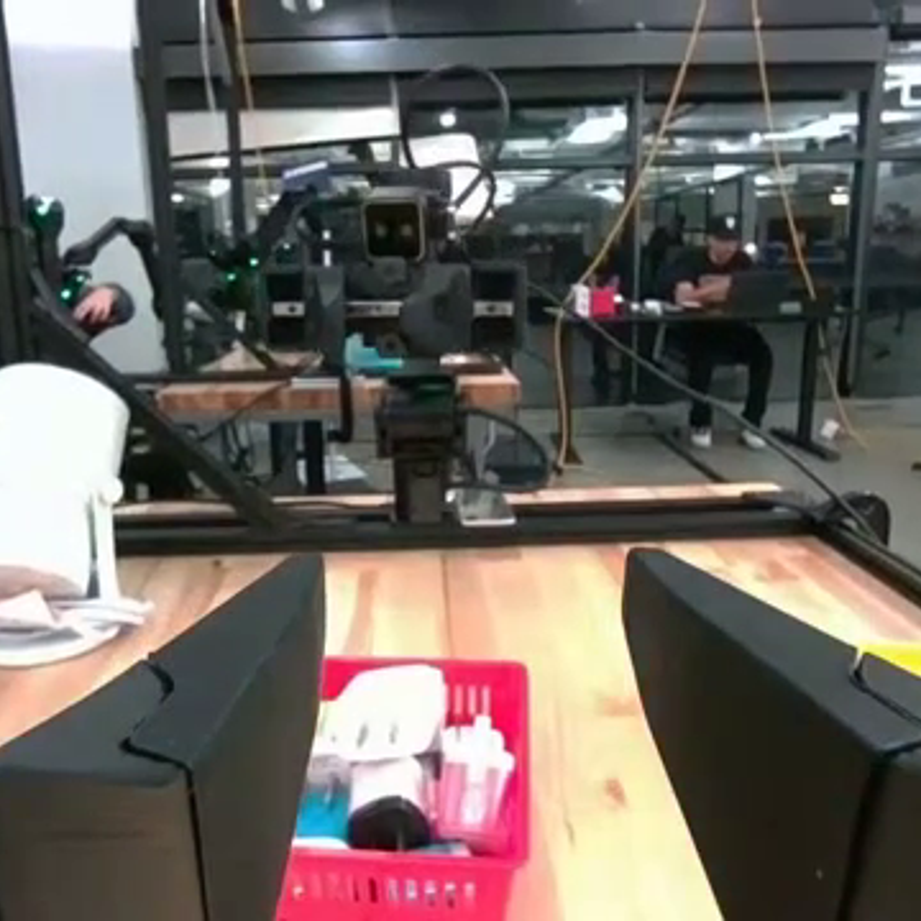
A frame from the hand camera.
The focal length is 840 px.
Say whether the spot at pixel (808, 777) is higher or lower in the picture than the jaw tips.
lower
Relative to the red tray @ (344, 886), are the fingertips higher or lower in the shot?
higher
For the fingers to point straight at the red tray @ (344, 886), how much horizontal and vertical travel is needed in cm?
3.7 cm left / 19.4 cm down
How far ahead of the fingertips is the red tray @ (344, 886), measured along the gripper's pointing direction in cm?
around 12.8 cm
